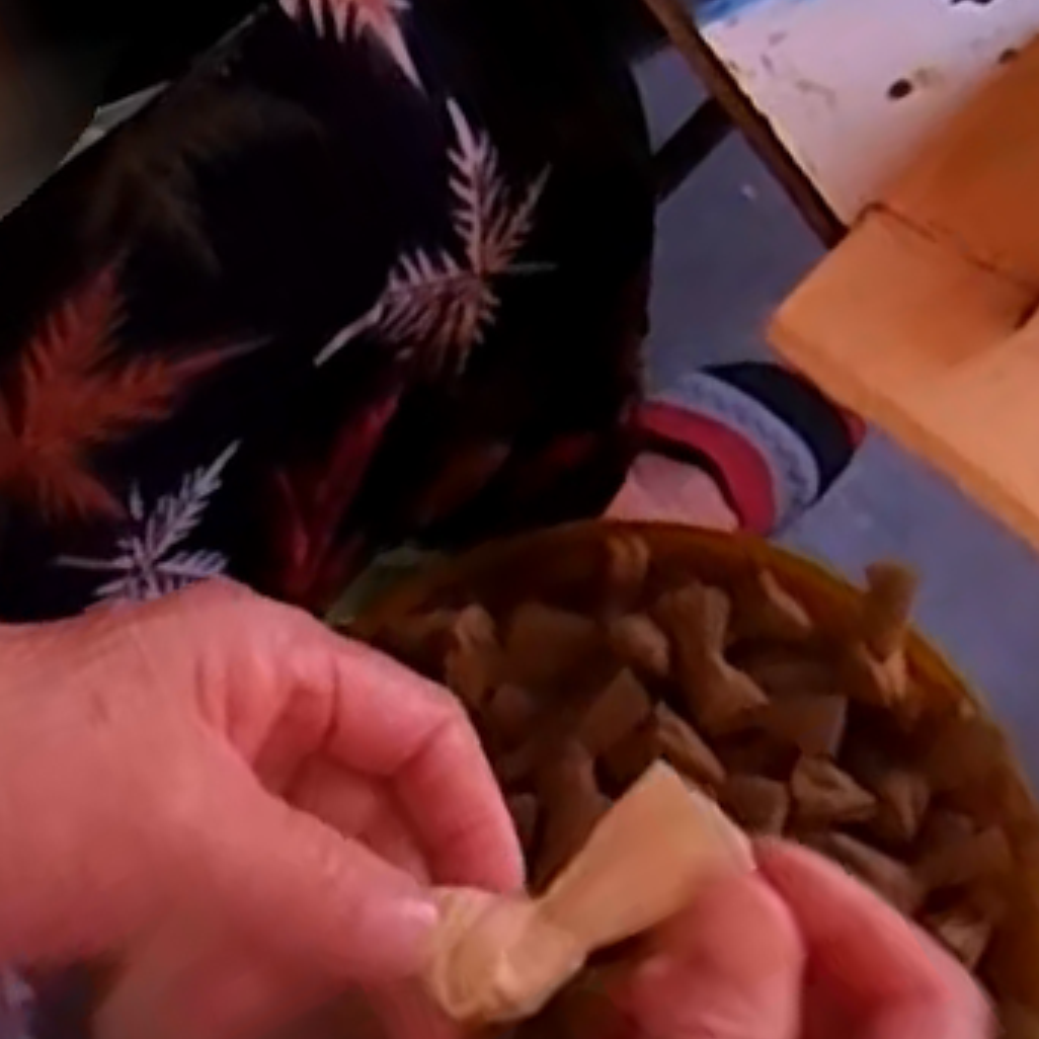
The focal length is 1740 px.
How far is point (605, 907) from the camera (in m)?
0.306
